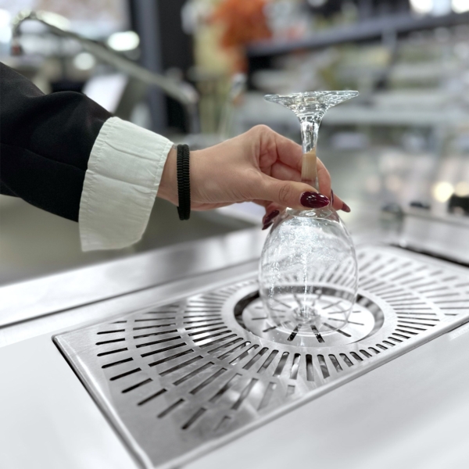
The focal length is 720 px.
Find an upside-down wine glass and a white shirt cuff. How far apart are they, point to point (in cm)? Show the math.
Upside-down wine glass: at (308, 243), depth: about 50.3 cm
White shirt cuff: at (119, 184), depth: about 52.2 cm
Gap across the image: about 14.1 cm
Depth gap = 52.2 - 50.3 = 1.9 cm
Distance = sqrt(gap across the image^2 + depth gap^2) = sqrt(14.1^2 + 1.9^2) = 14.2 cm
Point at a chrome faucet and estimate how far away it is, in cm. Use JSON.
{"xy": [119, 63], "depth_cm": 95.1}
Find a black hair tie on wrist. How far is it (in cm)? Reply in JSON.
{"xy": [184, 182], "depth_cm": 52.4}
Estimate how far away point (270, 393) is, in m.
0.44
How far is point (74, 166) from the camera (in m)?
0.52
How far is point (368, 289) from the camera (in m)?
0.57
